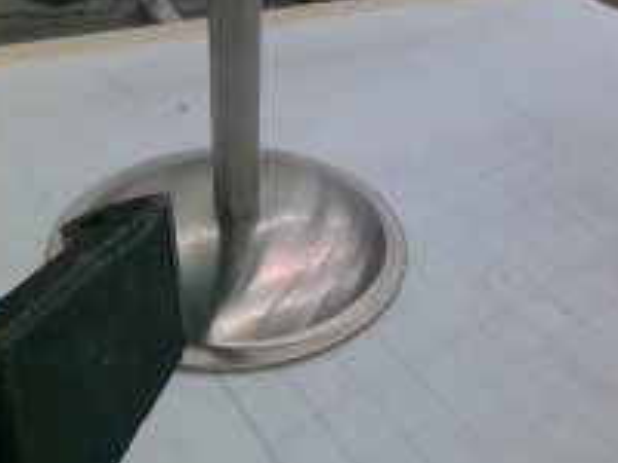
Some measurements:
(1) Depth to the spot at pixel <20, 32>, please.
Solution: Approximately 78.8 inches.
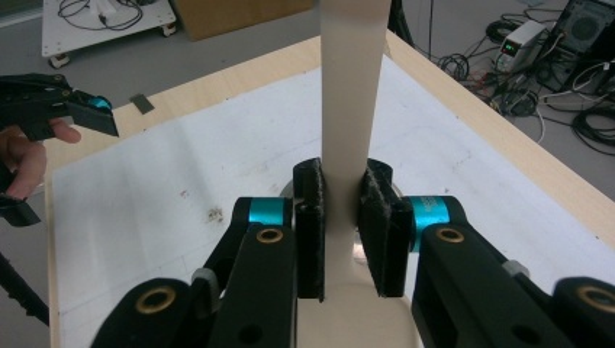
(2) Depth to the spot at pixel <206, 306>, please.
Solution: Approximately 2.4 inches.
